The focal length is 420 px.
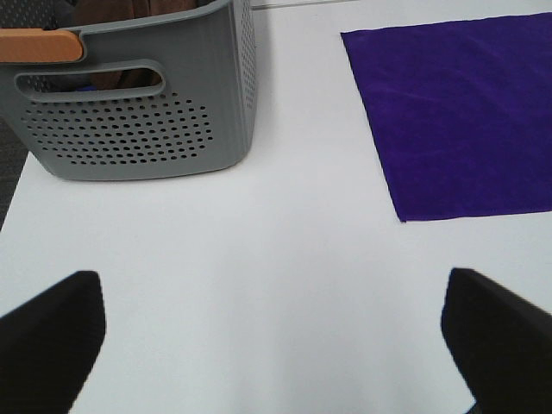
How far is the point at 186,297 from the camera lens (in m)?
0.387

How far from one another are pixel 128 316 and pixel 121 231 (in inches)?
3.62

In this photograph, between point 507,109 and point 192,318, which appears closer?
point 192,318

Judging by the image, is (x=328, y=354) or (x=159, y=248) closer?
(x=328, y=354)

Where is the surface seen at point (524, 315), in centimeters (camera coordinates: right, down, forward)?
(5.3, 2.7, 9.1)

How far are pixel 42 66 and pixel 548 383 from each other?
1.226ft

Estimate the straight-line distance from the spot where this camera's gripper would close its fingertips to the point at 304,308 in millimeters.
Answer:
263

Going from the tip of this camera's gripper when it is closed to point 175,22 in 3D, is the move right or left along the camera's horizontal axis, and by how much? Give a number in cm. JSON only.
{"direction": "left", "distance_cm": 7.3}

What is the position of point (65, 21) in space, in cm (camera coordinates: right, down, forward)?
(-25.9, -20.8, 53.4)

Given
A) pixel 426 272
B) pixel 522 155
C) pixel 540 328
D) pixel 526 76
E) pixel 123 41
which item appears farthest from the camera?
pixel 526 76

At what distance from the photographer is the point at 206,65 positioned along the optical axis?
35.5cm

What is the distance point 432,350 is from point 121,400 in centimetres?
25.0

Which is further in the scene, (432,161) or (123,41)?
(432,161)

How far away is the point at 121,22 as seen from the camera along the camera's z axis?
0.316 meters

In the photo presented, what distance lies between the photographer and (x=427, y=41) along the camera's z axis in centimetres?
58.9

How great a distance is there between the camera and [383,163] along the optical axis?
46.4 cm

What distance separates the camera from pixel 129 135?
41.0 cm

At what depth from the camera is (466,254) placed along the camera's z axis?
395 millimetres

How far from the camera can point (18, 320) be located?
8.8 centimetres

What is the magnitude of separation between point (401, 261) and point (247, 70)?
0.247m

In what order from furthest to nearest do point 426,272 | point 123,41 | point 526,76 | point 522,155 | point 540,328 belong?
point 526,76
point 522,155
point 426,272
point 123,41
point 540,328

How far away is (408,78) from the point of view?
21.47 inches

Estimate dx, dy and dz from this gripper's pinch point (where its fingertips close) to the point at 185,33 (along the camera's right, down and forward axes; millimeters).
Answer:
(-68, -149, 205)

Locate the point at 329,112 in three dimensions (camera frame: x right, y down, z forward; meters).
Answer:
(0.068, -0.092, 0.520)

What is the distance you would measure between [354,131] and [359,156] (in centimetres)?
3.9

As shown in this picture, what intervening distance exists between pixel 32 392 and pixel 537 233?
43.3 centimetres

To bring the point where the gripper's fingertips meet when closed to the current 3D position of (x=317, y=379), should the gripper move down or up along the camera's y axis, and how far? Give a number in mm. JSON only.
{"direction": "down", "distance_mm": 119}
